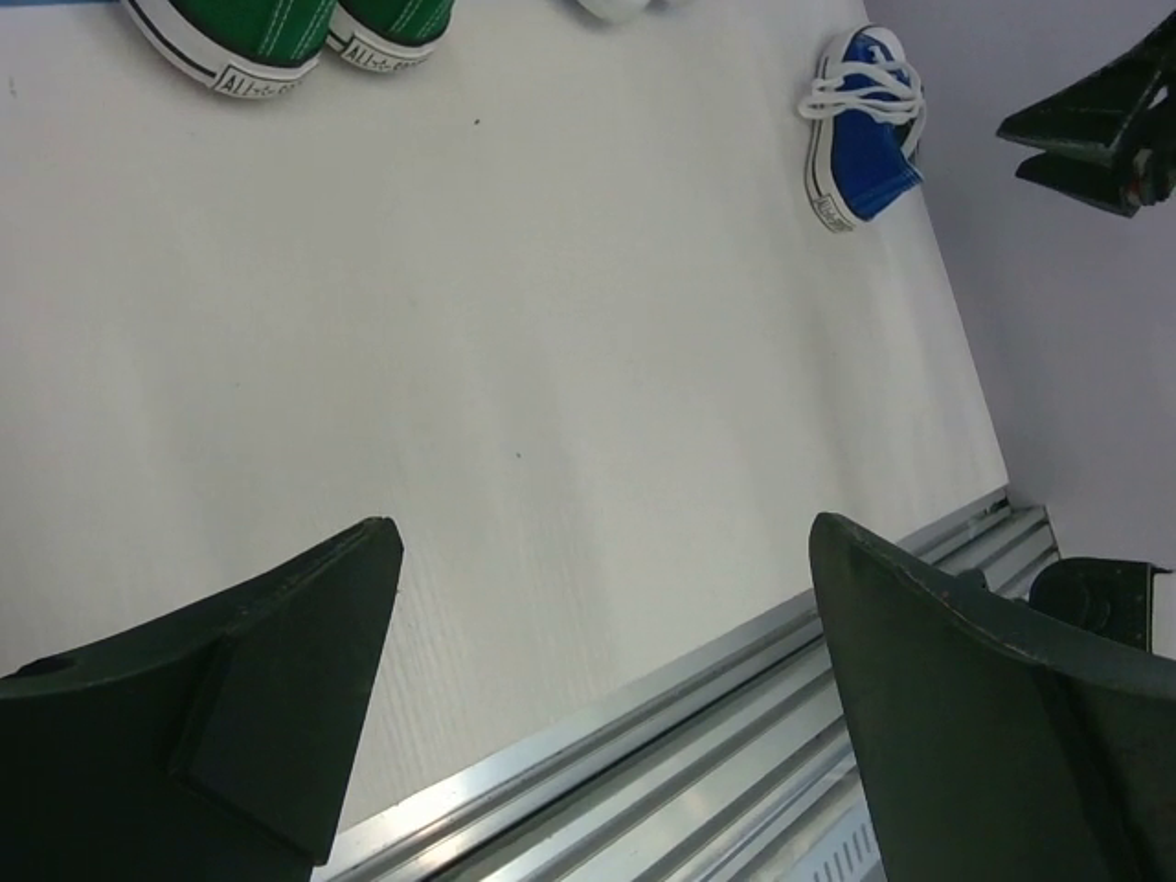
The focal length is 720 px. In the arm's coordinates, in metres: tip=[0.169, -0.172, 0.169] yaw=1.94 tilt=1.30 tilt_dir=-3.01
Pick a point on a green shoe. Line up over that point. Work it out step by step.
Green shoe: at (377, 35)
Going straight down, the gripper lands at: (328, 603)
Error right in the image ~ -0.024 m (measured in the arm's xy plane; from this camera angle, the point appears right of the landing spot)
Error up in the image ~ 0.225 m
Image right, in the arm's axes = (cos(yaw), sin(yaw)) = (cos(1.94), sin(1.94)) = (-0.361, 0.933)
Image up, in the arm's axes = (-sin(yaw), cos(yaw)) = (-0.933, -0.361)
Move = error right * image right + error up * image up = -0.024 * (-0.361, 0.933) + 0.225 * (-0.933, -0.361) = (-0.201, -0.104) m
New position = tip + move = (0.169, -0.172) + (-0.201, -0.104) = (-0.032, -0.276) m
Distance to move = sqrt((-0.201)**2 + (-0.104)**2) = 0.226 m
Lined up to begin with (within 0.02 m)? 0.226 >= 0.02, so no
